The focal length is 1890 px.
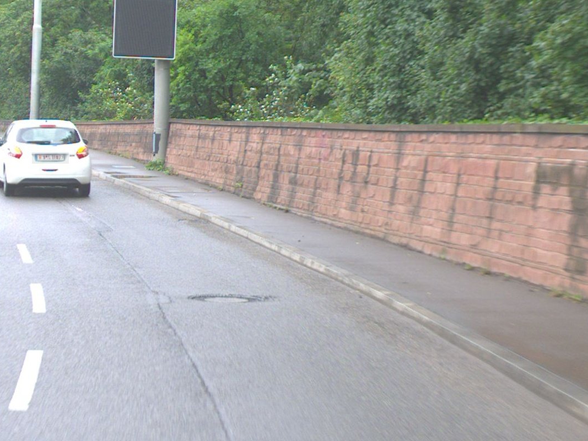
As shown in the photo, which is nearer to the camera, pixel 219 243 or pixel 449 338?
pixel 449 338

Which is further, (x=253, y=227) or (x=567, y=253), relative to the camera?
(x=253, y=227)

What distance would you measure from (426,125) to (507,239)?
8704 mm

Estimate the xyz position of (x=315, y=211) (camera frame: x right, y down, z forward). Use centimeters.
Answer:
(35, -14, 3080)

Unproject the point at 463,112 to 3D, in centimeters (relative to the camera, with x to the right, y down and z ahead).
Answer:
(232, -147, 2609)

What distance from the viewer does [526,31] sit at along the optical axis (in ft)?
83.8

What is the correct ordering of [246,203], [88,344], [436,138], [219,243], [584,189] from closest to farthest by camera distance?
[88,344]
[584,189]
[436,138]
[219,243]
[246,203]

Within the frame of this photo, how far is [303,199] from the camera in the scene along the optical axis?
31.7 meters

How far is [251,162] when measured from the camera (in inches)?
1441

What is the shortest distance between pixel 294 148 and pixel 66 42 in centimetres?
4330

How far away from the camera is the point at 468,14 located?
85.8ft

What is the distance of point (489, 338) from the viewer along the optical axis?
15.9 meters

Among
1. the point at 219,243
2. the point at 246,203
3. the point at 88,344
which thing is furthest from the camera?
the point at 246,203

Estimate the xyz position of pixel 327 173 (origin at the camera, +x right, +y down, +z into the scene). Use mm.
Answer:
(536, -739, 30084)

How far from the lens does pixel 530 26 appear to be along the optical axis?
27.6 meters

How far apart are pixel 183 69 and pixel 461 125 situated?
19564 millimetres

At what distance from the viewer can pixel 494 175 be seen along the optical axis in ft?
70.7

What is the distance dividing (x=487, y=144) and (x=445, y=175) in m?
1.63

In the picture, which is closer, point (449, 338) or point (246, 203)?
point (449, 338)

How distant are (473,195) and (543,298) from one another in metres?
3.37

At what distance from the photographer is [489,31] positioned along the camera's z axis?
2669 centimetres

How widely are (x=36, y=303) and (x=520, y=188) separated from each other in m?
5.39

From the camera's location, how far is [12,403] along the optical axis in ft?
40.5
